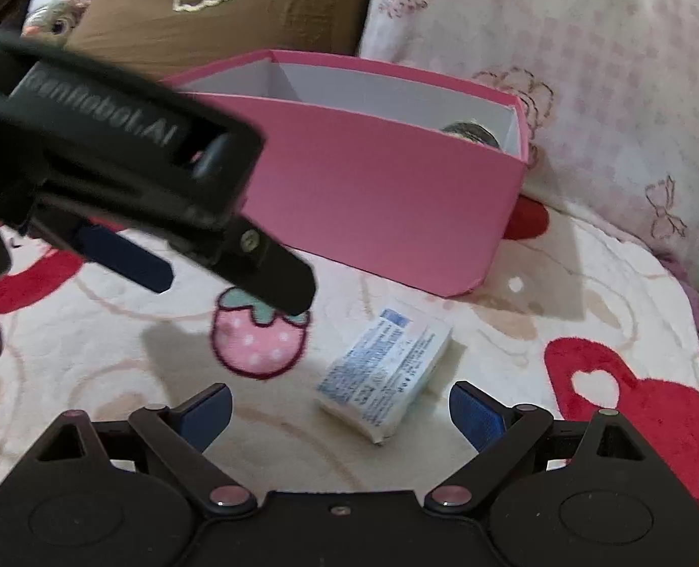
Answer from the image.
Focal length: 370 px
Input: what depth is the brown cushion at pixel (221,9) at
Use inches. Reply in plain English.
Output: The brown cushion at pixel (221,9) has a depth from the camera of 15 inches.
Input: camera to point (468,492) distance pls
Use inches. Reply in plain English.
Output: The camera is separated from point (468,492) by 2 inches.
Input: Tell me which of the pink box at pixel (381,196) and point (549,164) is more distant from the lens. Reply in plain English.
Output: Comparing point (549,164) and the pink box at pixel (381,196), the more distant object is point (549,164).
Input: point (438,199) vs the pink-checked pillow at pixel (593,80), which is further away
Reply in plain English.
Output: Depth comparison of point (438,199) and the pink-checked pillow at pixel (593,80): the farther is the pink-checked pillow at pixel (593,80).
